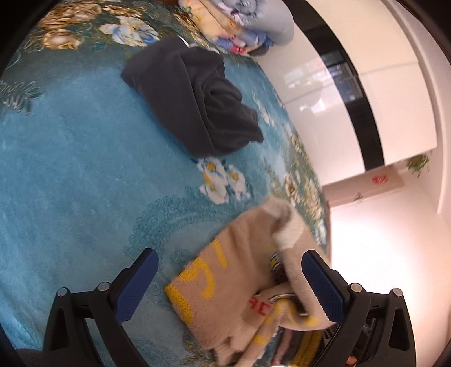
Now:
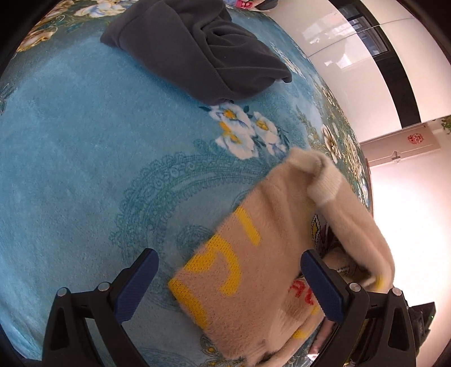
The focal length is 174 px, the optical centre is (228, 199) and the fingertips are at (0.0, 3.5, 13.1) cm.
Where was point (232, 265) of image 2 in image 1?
[209, 279]
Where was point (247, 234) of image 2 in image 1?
[219, 259]
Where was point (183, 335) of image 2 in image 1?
[171, 331]
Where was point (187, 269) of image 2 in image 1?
[180, 278]
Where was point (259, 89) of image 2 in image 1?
[236, 149]
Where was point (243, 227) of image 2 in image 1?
[217, 254]
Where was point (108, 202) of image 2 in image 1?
[125, 225]
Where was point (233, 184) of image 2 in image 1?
[209, 222]
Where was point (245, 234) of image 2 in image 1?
[218, 259]
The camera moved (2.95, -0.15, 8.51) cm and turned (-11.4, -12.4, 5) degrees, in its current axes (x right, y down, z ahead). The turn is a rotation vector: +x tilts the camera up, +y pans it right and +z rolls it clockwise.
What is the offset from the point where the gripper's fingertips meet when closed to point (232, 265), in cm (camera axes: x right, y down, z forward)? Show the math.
Same point in image 1: (209, 279)
Lens distortion: too large to triangulate
Estimated depth ≈ 18.1 cm
Right of the camera ≈ 0.4 cm
Down from the camera ≈ 7.3 cm
From the fingertips = (right, down, depth) - fingertips = (0.4, 7.3, 18.1) - (0.0, 3.5, 13.1) = (0.4, 3.8, 5.0) cm
If I closed now, would that point be between the fingertips? no
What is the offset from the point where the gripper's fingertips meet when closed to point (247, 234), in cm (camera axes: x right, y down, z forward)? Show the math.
Same point in image 1: (219, 259)
Lens distortion: too large to triangulate
Estimated depth ≈ 20.5 cm
Right of the camera = (x - centre x) × depth / focal length = (247 - 228) × 20.5 / 174 = 2.2 cm
Down from the camera = (y - centre y) × depth / focal length = (234 - 199) × 20.5 / 174 = 4.1 cm
From the fingertips = (right, down, depth) - fingertips = (2.2, 4.1, 20.5) - (0.0, 3.5, 13.1) = (2.2, 0.6, 7.4) cm
If I closed now, would that point be between the fingertips? no
